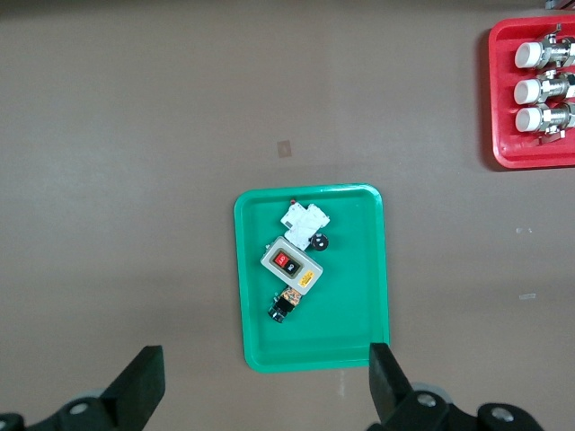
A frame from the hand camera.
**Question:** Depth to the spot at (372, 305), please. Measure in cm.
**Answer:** 65

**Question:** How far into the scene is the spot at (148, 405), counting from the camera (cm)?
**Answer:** 13

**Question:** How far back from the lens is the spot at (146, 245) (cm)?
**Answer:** 64

